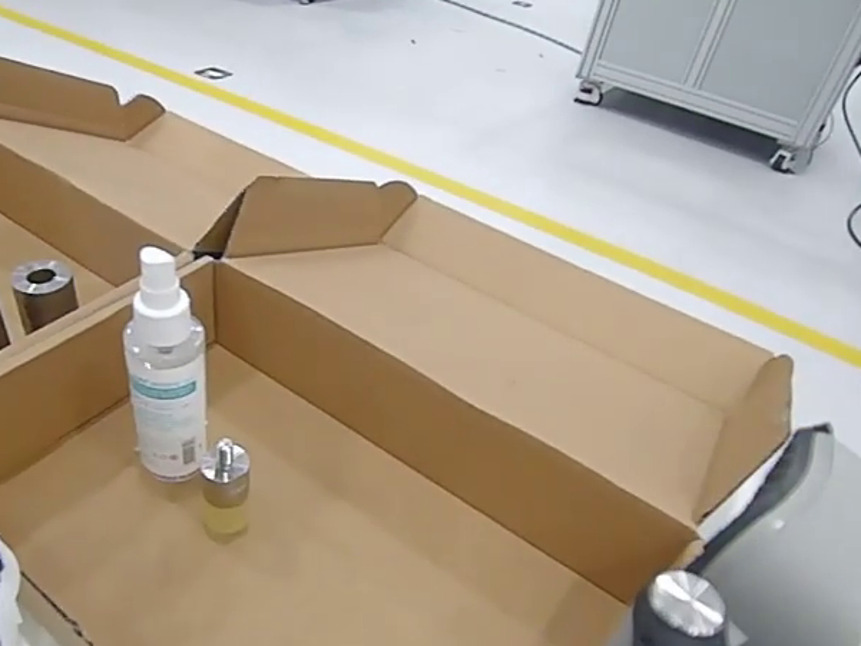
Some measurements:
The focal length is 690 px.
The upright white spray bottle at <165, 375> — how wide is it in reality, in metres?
0.039 metres
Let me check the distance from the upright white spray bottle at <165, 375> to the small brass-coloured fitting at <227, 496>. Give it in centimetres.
6.9 centimetres
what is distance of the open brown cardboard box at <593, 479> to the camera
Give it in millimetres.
345 millimetres
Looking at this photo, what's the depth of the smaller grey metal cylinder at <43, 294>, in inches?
17.0 inches
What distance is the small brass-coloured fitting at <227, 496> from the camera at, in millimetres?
356 millimetres
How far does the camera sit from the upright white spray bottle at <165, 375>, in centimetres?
34.4 centimetres
